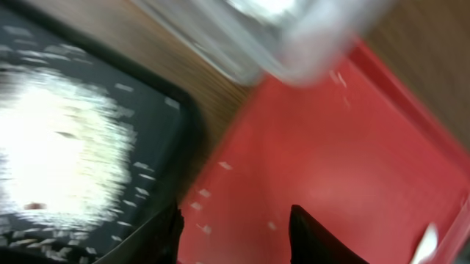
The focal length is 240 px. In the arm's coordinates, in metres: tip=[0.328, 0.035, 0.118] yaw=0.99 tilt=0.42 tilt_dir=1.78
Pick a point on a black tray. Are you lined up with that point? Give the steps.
Black tray: at (176, 110)
Where the gripper would land: (191, 146)
Offset right in the picture ≈ -0.013 m
Offset up in the picture ≈ 0.033 m
Picture right, in the arm's axes = (cos(yaw), sin(yaw)) = (cos(0.99), sin(0.99)) = (0.549, 0.836)
Picture up, in the arm's axes = (-sin(yaw), cos(yaw)) = (-0.836, 0.549)
Move = offset right × picture right + offset up × picture up = -0.013 × (0.549, 0.836) + 0.033 × (-0.836, 0.549) = (-0.035, 0.007) m
Goal = tip + move = (0.328, 0.035) + (-0.035, 0.007) = (0.293, 0.042) m
Distance to move = √((-0.035)² + 0.007²) = 0.036 m
Lined up (within 0.02 m)? 0.036 ≥ 0.02, so no
